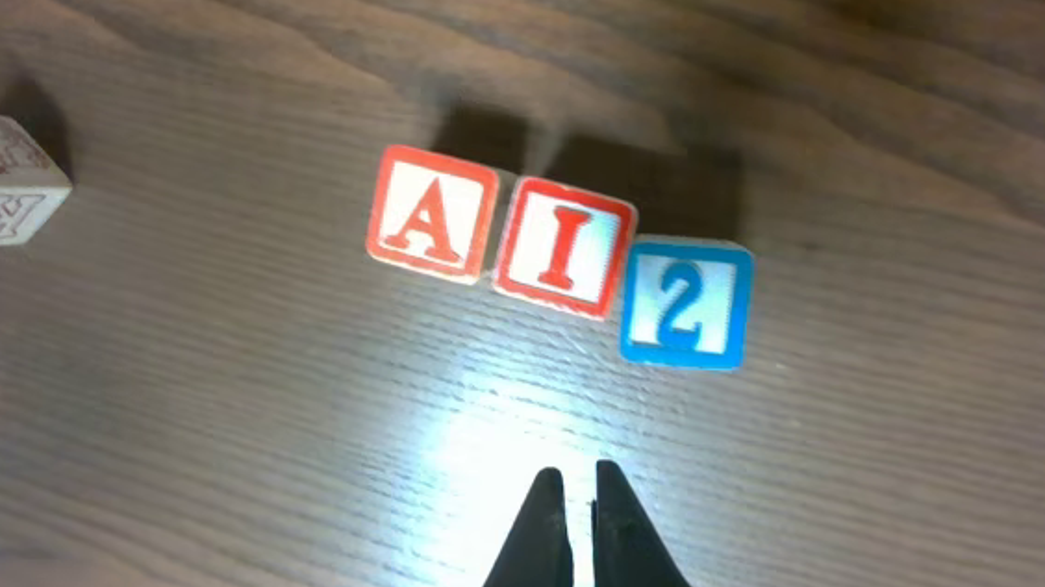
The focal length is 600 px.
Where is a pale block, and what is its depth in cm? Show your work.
Position in the image: (13, 180)
Edges: (24, 130), (24, 243)
Apparent size = 243 - 130 = 113 px
True size: about 3.6 cm
Distance = focal length * true size / apparent size = 600 * 3.6 / 113 = 19.1 cm
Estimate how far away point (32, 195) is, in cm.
18.2
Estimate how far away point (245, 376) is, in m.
0.197
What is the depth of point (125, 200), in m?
0.192
